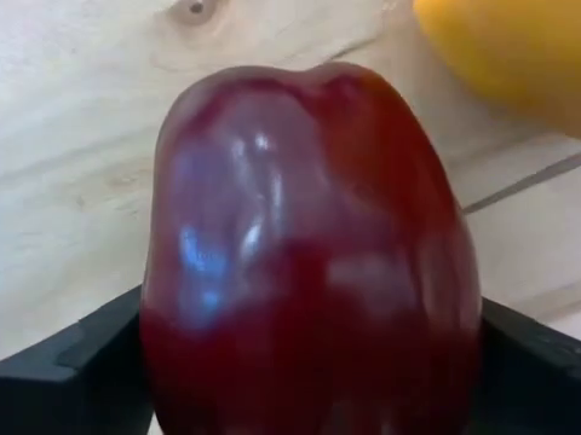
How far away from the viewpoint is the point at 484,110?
0.372ft

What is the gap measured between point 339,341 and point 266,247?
1.9 centimetres

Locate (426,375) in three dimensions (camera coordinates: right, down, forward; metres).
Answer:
(0.023, 0.027, 0.067)

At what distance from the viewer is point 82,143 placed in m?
0.112

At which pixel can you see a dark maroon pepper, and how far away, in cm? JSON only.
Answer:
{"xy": [311, 254], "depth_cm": 6.4}

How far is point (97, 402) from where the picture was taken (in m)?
0.061

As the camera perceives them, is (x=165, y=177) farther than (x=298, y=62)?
No

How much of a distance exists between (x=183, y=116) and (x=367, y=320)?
50mm

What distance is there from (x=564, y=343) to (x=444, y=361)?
20 millimetres

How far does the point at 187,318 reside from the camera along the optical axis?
66 mm

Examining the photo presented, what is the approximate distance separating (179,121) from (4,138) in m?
0.075

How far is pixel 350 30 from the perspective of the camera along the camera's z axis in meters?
0.107

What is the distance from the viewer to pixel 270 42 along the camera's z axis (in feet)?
0.351

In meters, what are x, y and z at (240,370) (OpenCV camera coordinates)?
(-0.008, 0.025, 0.064)

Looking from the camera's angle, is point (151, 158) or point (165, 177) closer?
point (165, 177)

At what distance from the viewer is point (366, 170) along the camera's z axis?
0.067 metres

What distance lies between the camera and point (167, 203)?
71mm
